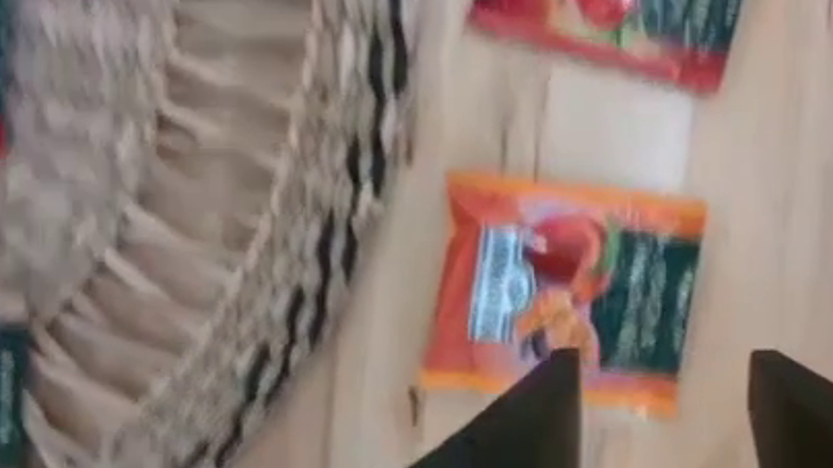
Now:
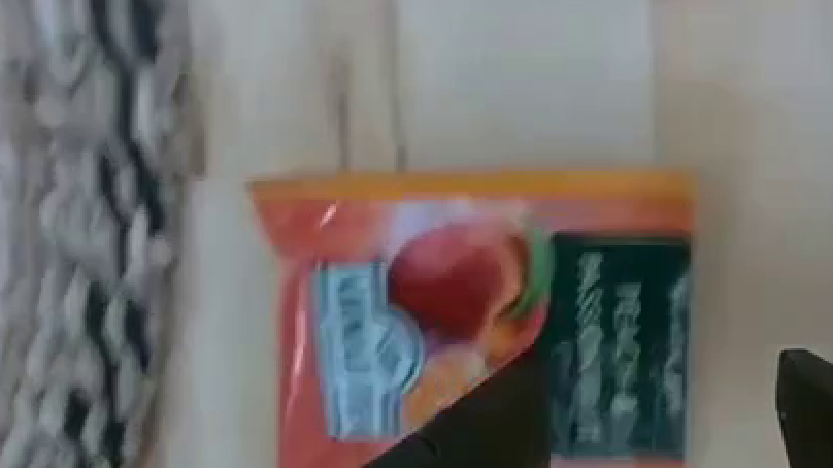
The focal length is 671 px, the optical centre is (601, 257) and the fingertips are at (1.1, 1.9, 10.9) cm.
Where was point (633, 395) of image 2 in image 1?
[654, 335]
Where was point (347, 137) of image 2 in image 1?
[505, 156]
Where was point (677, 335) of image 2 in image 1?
[684, 299]
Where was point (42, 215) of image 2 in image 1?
[307, 174]
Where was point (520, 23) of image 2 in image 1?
[618, 107]
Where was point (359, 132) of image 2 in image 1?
[514, 155]
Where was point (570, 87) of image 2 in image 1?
[641, 147]
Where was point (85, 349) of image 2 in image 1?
[312, 264]
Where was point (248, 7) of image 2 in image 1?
[461, 72]
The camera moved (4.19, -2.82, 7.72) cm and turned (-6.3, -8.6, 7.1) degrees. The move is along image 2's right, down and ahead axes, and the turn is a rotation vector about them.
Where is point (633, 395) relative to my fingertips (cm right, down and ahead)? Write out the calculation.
In image 1: (654, 335)
Lens distortion: small
Without the rotation = (654, 335) rotated by (6.3, 8.6, -7.1) degrees = (761, 248)
Parallax in y = 248 - 395 = -147 px
Pixels from centre = 248 - 257 = -9 px
Depth = (focal length × move down - pixels from centre × move ahead) / parallax = (671 × (-2.82) - (-9) × 7.72) / (-147) = (-1892.22 - (-69.48)) / (-147) = -1822.74 / (-147) = 12.4 cm
Right of the camera = (x - centre x) × depth / focal length = (633 - 601) × 12.4 / 671 = 0.6 cm
Down from the camera = (y - centre y) × depth / focal length = (395 - 257) × 12.4 / 671 = 2.6 cm
From the fingertips = (right, down, depth) - fingertips = (0.6, 2.6, 12.4) - (1.1, 1.9, 10.9) = (-0.5, 0.7, 1.5) cm
Between the fingers? maybe
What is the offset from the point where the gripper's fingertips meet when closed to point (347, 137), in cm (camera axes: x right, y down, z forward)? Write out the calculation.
In image 1: (505, 156)
Lens distortion: small
Without the rotation = (505, 156) rotated by (6.3, 8.6, -7.1) degrees = (589, 87)
Parallax in x = 589 - 347 = 242 px
Pixels from centre = 589 - 601 = -12 px
Depth = (focal length × move right - pixels from centre × move ahead) / parallax = (671 × 4.19 - (-12) × 7.72) / 242 = (2811.49 - (-92.64)) / 242 = 2904.13 / 242 = 12.0 cm
Right of the camera = (x - centre x) × depth / focal length = (347 - 601) × 12.0 / 671 = -4.5 cm
Down from the camera = (y - centre y) × depth / focal length = (137 - 257) × 12.0 / 671 = -2.1 cm
From the fingertips = (right, down, depth) - fingertips = (-4.5, -2.1, 12.0) - (1.1, 1.9, 10.9) = (-5.6, -4.0, 1.1) cm
Between the fingers? no
